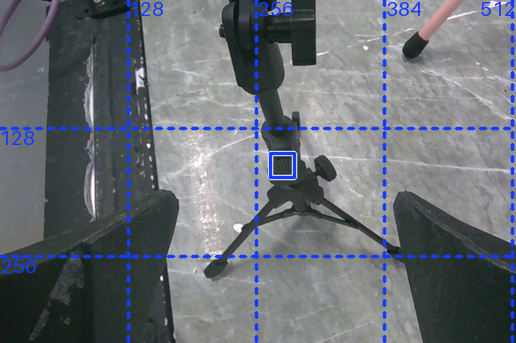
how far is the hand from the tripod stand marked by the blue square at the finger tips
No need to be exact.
It measures 0.07 m.

